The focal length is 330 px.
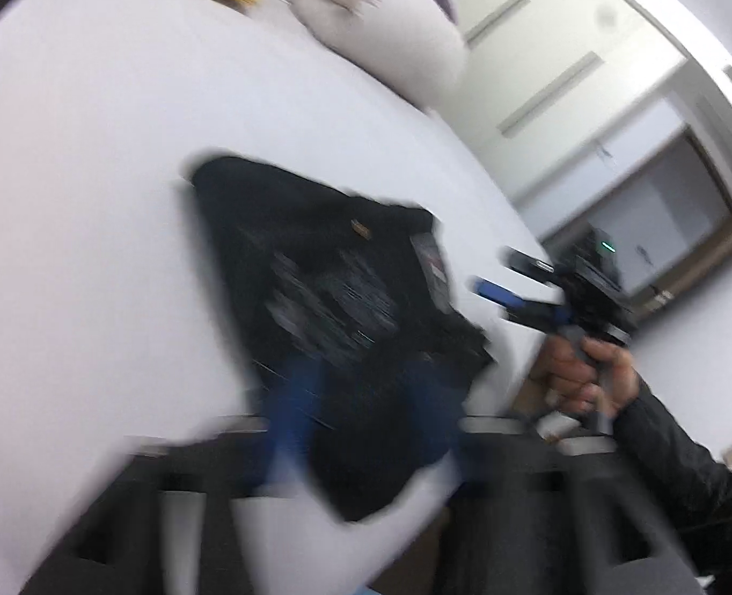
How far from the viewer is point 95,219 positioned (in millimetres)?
183

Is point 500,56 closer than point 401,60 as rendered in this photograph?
No

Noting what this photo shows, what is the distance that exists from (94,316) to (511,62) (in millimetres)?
2806

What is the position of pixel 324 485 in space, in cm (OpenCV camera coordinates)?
(-2.7, 12.8, 20.0)

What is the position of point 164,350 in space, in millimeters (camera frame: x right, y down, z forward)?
(-131, 36, 187)

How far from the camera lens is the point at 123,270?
18.8cm

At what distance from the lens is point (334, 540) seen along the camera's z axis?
187mm

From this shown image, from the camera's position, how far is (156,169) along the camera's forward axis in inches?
9.69

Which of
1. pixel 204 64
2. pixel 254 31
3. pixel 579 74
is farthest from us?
pixel 579 74

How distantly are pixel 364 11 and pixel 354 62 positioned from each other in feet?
0.654

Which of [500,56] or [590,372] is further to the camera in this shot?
[500,56]

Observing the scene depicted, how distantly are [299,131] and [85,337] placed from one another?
1.406 ft

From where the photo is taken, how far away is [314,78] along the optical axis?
64.6cm

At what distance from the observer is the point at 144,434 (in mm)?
151

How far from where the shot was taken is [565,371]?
0.972 feet

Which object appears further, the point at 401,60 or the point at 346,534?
the point at 401,60

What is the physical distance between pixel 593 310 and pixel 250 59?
69.6cm

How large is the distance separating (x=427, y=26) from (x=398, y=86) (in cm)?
26.1

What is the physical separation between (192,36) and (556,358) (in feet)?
2.478

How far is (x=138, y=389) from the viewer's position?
0.533 ft

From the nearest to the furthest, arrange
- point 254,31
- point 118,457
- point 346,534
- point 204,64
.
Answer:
1. point 118,457
2. point 346,534
3. point 204,64
4. point 254,31

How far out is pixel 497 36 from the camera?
184.5 centimetres

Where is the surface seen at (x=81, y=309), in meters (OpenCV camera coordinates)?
(-0.180, 0.011, 0.154)
